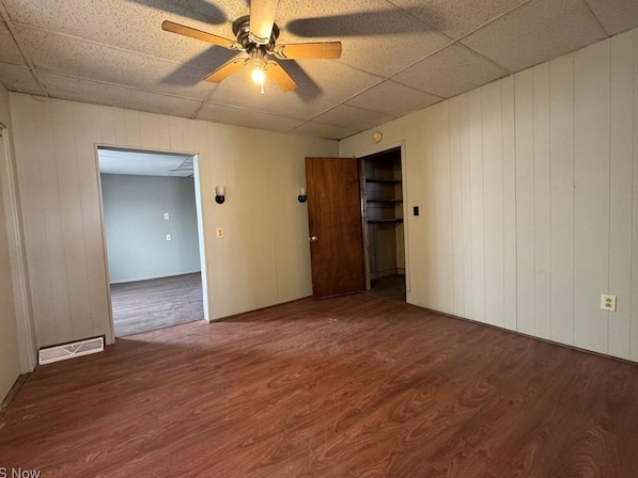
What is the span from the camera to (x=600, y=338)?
2.24 metres

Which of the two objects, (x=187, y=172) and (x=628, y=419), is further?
(x=187, y=172)

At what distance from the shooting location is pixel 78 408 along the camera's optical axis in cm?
191

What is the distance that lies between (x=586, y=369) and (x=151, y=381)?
3.21m

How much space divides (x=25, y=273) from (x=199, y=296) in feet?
8.26

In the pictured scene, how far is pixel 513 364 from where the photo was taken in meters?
2.21

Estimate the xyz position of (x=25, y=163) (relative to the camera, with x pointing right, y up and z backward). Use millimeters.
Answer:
(-2615, 673, -2493)

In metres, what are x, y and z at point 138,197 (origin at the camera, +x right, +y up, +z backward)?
(-4.02, 0.92, -6.27)

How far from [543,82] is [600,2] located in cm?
73

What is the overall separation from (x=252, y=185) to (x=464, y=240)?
262cm

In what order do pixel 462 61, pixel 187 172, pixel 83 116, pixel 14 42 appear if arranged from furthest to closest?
1. pixel 187 172
2. pixel 83 116
3. pixel 462 61
4. pixel 14 42

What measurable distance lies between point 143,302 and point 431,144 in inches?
187

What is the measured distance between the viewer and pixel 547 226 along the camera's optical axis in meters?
2.44

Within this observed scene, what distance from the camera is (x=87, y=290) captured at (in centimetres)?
280

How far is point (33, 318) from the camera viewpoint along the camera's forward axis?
2554mm

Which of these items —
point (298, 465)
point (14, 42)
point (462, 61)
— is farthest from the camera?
point (462, 61)

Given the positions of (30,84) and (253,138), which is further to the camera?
(253,138)

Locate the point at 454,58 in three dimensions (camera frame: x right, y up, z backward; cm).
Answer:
(107, 143, -222)

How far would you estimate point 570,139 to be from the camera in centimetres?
226

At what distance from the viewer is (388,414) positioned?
1.73 metres

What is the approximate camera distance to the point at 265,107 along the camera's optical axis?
9.89 ft

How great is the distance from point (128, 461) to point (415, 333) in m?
2.35

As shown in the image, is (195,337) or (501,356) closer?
(501,356)
